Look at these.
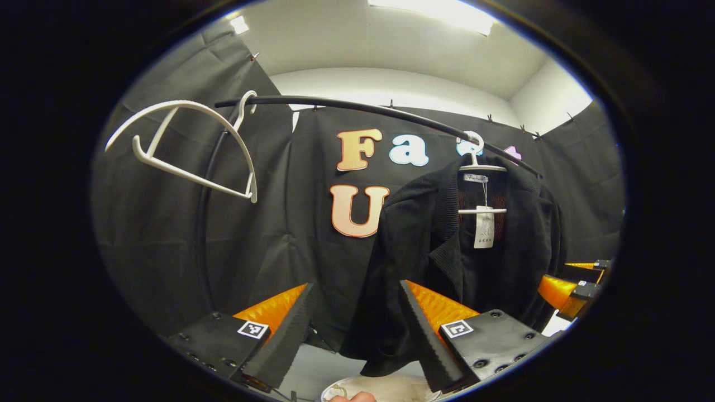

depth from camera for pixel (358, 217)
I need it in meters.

1.002

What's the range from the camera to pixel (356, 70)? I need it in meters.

1.417

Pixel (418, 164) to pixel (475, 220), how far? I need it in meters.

0.744

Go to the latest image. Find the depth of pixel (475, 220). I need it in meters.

0.298

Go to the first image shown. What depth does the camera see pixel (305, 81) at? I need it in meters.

1.418

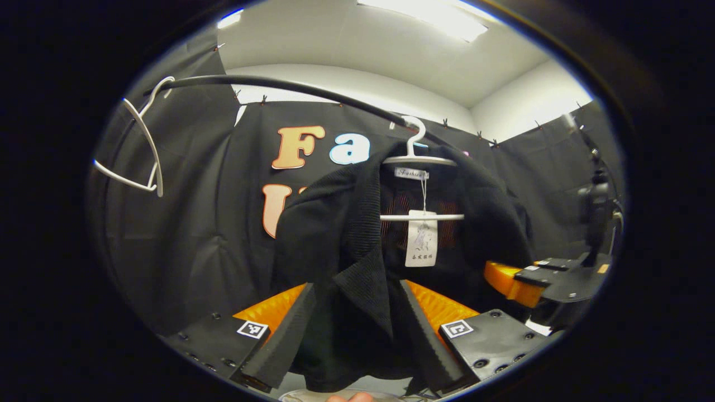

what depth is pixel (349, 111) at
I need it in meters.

1.026

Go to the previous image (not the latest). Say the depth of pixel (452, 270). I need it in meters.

0.257

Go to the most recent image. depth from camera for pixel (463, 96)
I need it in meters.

1.680

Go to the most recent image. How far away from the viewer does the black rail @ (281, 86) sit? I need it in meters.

0.178

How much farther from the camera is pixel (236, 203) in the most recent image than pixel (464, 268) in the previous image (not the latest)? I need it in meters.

0.532

